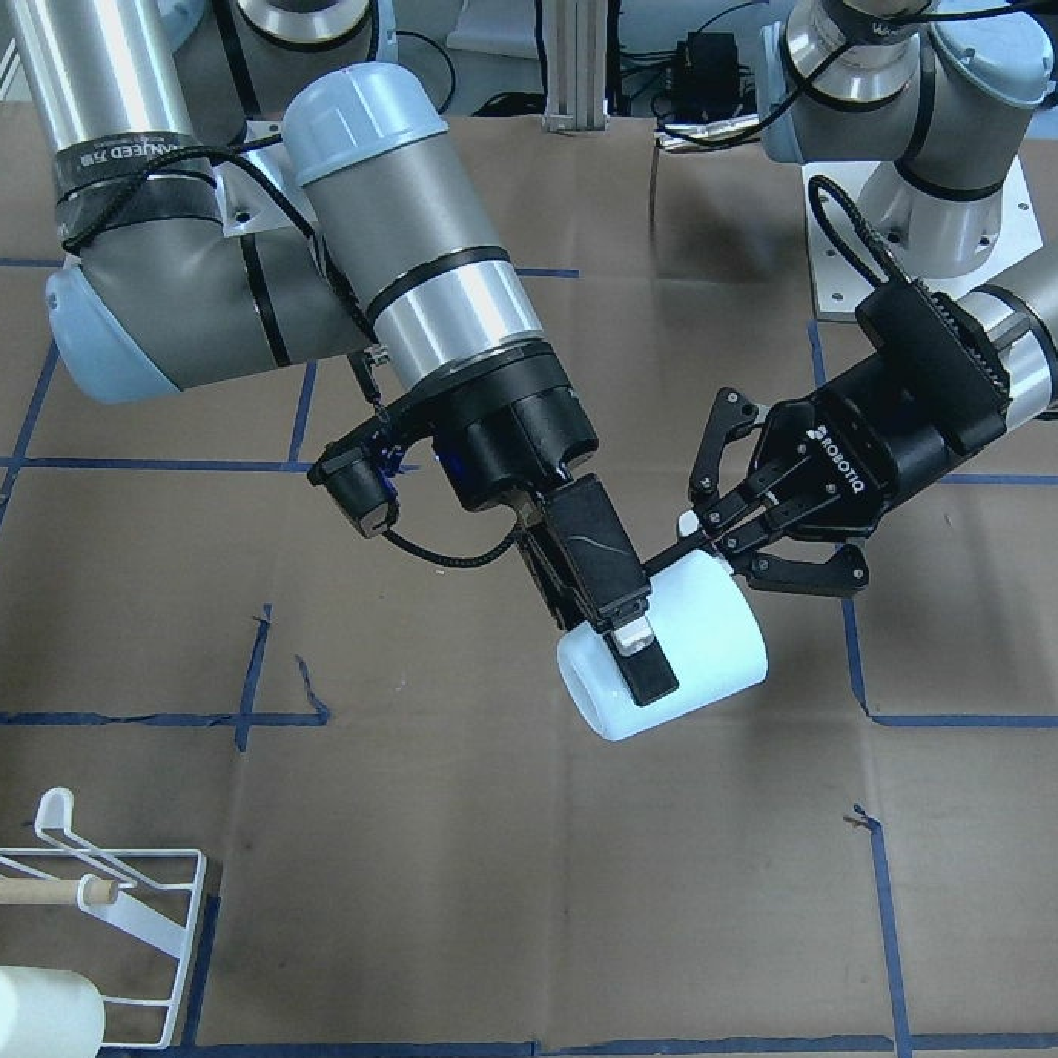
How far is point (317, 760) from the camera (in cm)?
83.0
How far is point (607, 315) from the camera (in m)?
1.068
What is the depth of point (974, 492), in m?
0.985
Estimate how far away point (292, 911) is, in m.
0.771
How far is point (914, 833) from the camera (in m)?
0.821
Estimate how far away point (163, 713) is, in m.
0.837
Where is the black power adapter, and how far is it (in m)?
(713, 80), 2.210 m
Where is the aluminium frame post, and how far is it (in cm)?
(576, 31), 109.3 cm
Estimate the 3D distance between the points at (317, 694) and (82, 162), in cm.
43.2
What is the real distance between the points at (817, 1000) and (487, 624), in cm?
38.7
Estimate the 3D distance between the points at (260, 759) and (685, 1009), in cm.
37.2
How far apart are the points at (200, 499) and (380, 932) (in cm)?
41.6
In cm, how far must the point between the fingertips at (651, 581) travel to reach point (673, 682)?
7.0
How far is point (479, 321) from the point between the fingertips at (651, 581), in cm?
15.4
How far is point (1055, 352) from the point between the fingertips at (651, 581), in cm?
23.6
